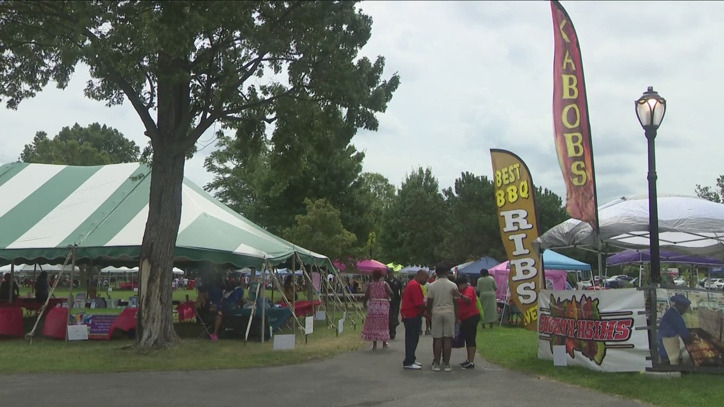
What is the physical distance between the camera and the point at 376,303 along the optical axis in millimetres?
12477

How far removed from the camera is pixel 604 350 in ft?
29.7

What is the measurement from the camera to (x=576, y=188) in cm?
968

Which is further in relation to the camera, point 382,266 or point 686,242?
point 382,266

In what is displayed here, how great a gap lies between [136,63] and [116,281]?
52.0 metres

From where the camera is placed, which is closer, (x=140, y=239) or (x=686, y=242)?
(x=686, y=242)

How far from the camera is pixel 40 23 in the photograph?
36.9 ft

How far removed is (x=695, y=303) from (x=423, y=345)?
5.79 meters

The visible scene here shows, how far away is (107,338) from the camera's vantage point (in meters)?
13.6

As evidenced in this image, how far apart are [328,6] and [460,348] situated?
7.10 metres

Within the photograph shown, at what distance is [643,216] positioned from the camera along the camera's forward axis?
32.8 feet

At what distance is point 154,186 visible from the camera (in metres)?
11.7

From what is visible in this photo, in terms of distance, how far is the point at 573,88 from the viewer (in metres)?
9.91

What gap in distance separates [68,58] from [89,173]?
29.1 feet

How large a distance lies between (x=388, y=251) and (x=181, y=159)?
39186mm

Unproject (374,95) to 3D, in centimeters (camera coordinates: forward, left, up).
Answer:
(1241, -25, 218)

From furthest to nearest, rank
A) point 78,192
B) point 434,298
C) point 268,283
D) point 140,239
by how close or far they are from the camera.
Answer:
point 268,283 > point 78,192 > point 140,239 > point 434,298

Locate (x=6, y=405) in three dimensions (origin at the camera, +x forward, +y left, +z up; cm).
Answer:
(717, 415, -235)

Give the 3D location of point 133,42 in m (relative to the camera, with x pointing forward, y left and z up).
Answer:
(10.20, 3.79, 2.67)

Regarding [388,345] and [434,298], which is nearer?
[434,298]

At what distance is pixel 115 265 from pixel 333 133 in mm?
12568

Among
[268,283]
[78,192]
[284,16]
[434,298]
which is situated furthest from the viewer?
[268,283]

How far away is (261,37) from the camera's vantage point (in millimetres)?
11062
